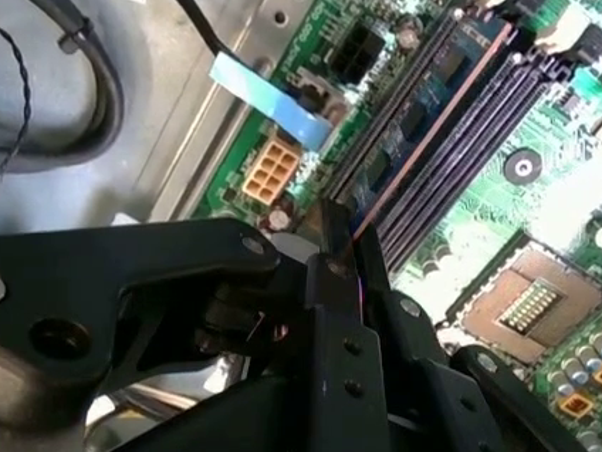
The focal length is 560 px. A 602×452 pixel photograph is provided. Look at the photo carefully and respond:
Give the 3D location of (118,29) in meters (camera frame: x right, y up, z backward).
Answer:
(-0.054, 0.058, -0.171)

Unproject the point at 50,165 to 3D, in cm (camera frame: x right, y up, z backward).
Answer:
(-8.1, 1.9, -18.5)

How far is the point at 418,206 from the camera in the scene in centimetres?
17.5

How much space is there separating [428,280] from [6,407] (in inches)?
5.92

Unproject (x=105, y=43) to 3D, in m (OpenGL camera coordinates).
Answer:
(-0.059, 0.055, -0.173)

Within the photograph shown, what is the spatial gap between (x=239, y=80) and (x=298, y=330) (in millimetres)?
77

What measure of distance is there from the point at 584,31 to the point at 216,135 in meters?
0.11

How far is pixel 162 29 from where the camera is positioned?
0.17m

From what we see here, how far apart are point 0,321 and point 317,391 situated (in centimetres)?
4.1

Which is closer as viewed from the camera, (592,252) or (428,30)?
(428,30)

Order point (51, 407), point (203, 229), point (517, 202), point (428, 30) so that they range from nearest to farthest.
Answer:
point (51, 407)
point (203, 229)
point (428, 30)
point (517, 202)

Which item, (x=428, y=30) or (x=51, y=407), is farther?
(x=428, y=30)

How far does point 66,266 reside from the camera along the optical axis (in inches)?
3.19

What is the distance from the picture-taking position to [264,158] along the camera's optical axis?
0.546 ft

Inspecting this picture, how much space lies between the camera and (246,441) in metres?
0.07

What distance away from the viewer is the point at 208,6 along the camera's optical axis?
0.17m

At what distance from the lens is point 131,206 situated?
0.20 meters

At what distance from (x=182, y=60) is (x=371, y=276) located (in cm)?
9.3

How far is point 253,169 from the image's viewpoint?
16.4 centimetres

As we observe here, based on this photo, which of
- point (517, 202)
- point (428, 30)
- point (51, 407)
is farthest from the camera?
point (517, 202)

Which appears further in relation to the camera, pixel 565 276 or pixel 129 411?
pixel 129 411

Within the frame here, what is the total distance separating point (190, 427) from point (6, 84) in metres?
0.15

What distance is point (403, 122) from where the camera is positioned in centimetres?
16.4
